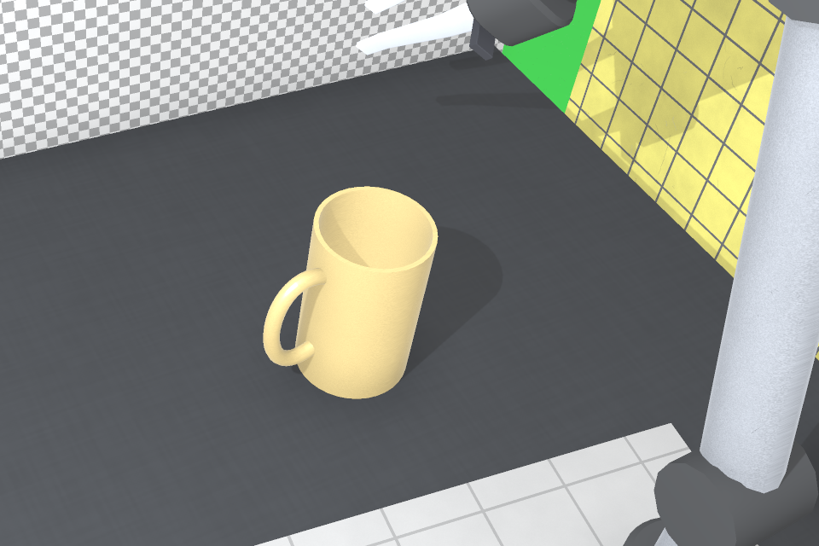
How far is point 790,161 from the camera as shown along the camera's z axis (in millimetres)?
482

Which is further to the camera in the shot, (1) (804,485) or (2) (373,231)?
(2) (373,231)

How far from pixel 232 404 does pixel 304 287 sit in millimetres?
103

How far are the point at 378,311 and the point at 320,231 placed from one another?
6.4cm

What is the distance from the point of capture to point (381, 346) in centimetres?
71.4

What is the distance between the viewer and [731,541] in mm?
567

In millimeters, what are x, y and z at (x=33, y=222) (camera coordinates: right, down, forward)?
(-260, -35, 809)

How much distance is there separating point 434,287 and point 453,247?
4.6cm

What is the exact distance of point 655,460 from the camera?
748 millimetres

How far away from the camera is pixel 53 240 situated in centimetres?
80.0

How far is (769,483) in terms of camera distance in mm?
571

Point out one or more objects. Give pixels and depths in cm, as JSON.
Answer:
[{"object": "mug", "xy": [355, 299], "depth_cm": 68.2}]

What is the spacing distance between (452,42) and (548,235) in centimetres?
23.5

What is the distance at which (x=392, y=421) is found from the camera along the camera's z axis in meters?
0.74

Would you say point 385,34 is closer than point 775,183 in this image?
No

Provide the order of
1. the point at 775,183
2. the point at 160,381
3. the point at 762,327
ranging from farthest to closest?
the point at 160,381
the point at 762,327
the point at 775,183

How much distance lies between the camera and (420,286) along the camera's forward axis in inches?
27.38

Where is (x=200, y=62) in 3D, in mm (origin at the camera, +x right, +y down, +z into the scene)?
(-159, -160, 889)
